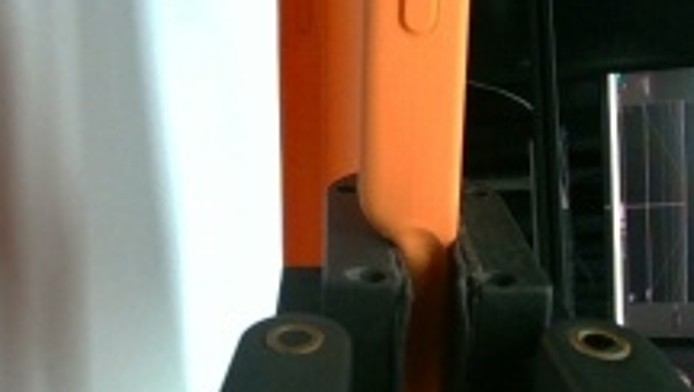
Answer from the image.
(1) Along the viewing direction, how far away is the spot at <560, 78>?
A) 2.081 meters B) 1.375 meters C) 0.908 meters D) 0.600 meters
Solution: B
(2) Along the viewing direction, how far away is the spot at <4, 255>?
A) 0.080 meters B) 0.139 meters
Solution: B
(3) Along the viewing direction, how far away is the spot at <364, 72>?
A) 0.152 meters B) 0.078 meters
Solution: B
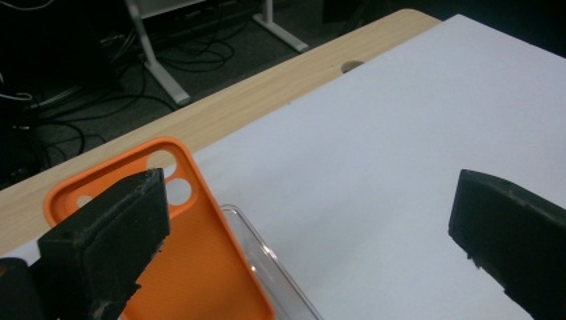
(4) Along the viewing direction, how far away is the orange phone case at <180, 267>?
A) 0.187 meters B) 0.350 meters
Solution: A
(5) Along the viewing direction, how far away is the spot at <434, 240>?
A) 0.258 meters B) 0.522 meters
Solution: A
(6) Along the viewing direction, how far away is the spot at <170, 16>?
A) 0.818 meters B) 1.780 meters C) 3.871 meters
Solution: B
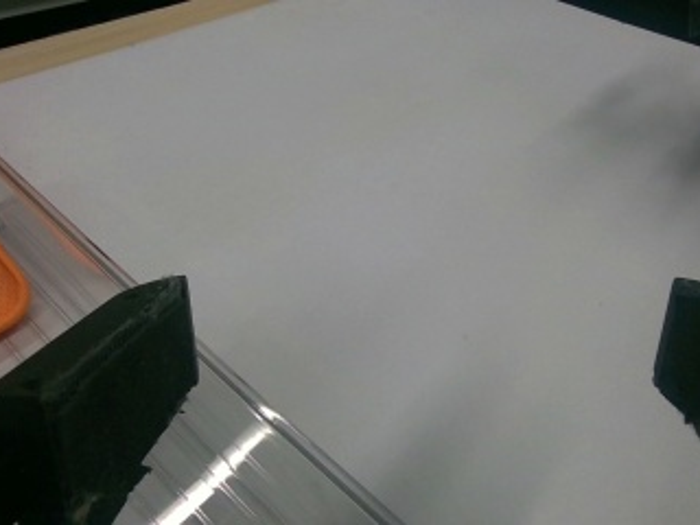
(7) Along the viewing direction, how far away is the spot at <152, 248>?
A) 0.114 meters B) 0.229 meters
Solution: B
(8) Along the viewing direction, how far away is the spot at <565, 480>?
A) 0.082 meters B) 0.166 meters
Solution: B
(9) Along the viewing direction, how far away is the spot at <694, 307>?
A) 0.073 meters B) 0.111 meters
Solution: A
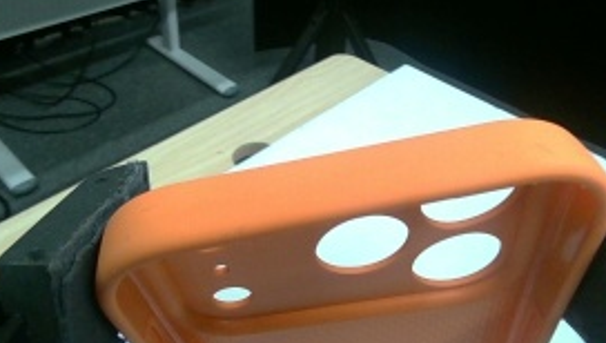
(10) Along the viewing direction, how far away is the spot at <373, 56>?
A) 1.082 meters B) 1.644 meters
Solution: B
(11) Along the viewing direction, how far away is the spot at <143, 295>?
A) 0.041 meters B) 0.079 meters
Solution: B
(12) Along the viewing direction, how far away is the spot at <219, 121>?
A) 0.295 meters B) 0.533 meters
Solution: B
